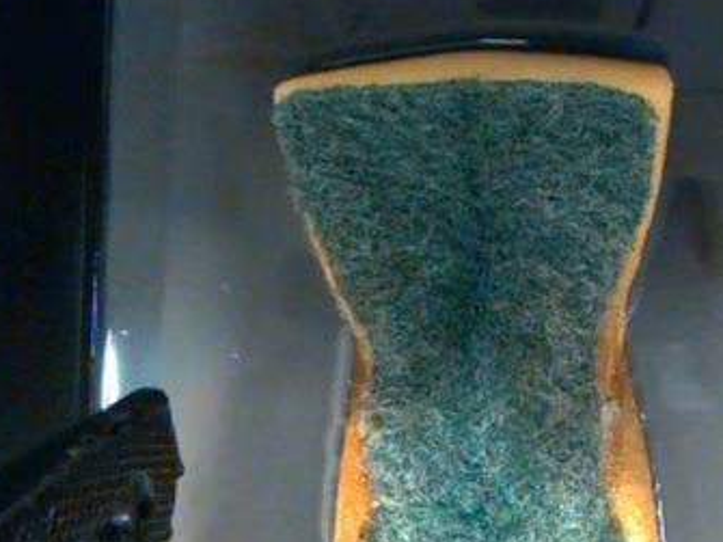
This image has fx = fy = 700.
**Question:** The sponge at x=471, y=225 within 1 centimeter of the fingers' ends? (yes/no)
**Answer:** no

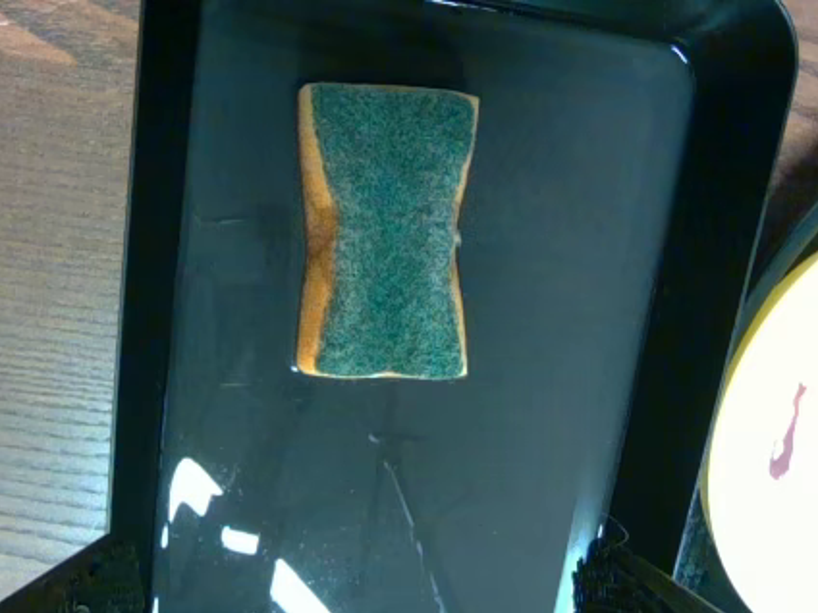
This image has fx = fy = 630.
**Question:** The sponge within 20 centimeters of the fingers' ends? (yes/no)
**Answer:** yes

